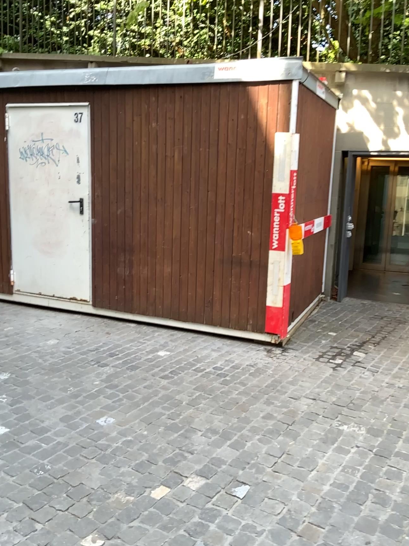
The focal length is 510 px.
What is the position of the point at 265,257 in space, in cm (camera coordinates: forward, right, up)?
(449, 54, 14)

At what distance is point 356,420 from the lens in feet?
10.7

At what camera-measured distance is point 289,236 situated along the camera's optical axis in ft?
14.3

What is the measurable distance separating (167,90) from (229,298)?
1.99 m

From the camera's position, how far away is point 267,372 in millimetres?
4020

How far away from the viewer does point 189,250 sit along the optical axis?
4.80 m

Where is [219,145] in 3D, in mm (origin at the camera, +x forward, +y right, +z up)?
(4502, 139, 1135)

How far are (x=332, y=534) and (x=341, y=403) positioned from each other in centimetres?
135

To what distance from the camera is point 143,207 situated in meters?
4.91

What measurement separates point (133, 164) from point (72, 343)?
1766mm

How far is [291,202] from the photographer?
14.8ft

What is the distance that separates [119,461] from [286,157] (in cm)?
290

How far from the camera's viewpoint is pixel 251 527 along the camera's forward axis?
2.26 meters

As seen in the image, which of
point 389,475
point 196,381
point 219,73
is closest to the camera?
point 389,475

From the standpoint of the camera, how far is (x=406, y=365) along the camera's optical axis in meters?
4.24

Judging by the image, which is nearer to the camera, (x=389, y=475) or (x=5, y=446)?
(x=389, y=475)

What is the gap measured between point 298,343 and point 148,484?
8.12 ft

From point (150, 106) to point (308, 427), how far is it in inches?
125

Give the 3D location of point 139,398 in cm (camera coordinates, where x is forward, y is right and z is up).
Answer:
(349, -44, -85)

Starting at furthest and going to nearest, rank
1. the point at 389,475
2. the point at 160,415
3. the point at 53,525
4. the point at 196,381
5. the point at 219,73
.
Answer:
1. the point at 219,73
2. the point at 196,381
3. the point at 160,415
4. the point at 389,475
5. the point at 53,525

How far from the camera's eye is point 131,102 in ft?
15.8

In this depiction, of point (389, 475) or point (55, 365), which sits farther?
point (55, 365)
